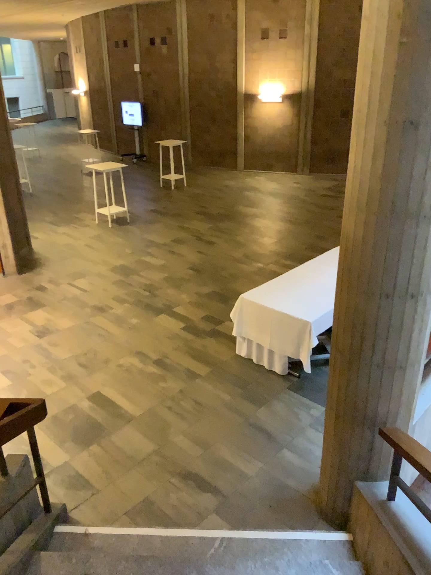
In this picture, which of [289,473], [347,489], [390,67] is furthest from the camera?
[289,473]

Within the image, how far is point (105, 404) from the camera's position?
452cm

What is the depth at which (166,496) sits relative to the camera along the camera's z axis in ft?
11.5

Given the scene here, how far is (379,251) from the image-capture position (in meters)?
2.41

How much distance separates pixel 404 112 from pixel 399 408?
1616mm

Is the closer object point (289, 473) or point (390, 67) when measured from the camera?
point (390, 67)

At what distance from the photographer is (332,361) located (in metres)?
2.87

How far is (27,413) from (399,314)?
221 centimetres

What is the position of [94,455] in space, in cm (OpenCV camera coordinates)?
(-97, 142, 389)

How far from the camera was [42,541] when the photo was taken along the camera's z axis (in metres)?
2.92

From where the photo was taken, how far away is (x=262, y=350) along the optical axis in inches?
195

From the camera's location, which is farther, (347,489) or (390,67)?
(347,489)

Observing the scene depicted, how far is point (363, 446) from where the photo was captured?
2902 mm

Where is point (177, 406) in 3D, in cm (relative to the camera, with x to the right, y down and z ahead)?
(-35, 117, 449)

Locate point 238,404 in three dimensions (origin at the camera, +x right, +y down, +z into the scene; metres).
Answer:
(0.22, 1.16, 4.52)

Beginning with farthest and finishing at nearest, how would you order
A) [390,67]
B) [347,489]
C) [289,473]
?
[289,473] > [347,489] > [390,67]

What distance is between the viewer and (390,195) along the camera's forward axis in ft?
7.48

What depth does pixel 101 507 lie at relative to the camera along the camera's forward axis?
11.1 feet

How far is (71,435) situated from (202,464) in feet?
3.83

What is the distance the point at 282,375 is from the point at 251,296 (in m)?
0.86

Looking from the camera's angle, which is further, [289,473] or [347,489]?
[289,473]

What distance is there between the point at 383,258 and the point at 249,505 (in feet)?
6.84

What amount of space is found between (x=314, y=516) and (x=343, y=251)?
192 cm
